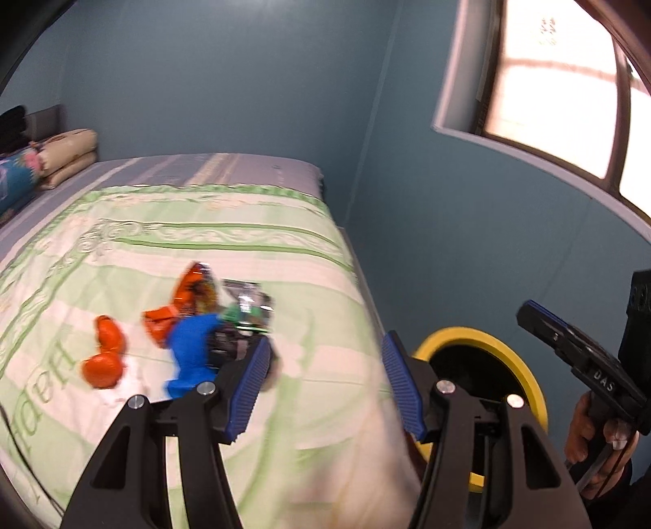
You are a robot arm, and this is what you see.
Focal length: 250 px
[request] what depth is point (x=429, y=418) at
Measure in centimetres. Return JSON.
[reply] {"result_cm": 6}
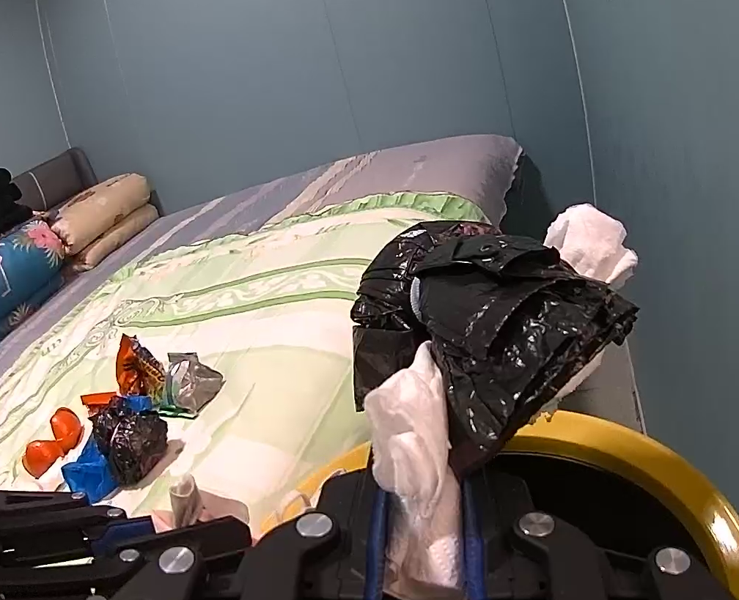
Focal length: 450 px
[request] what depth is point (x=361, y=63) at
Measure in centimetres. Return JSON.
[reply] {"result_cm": 155}
